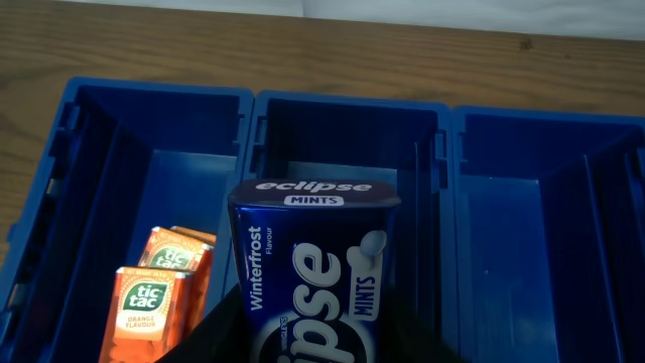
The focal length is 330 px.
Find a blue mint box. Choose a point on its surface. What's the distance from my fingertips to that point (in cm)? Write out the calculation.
Where the fingertips would meet: pixel (321, 286), depth ≈ 9.9 cm
Blue mint box: pixel (317, 272), depth ≈ 6.5 cm
Ahead = object depth - fingertip depth = 6.5 - 9.9 = -3.4 cm
Right of the fingertips ≈ -0.1 cm
Down from the fingertips ≈ -1.3 cm
Total distance = sqrt(ahead^2 + right^2 + down^2) = sqrt((-3.4)^2 + (-0.1)^2 + (-1.3)^2) = 3.6 cm
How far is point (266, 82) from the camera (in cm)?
26.6
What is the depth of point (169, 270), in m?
0.176
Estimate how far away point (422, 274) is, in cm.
16.3
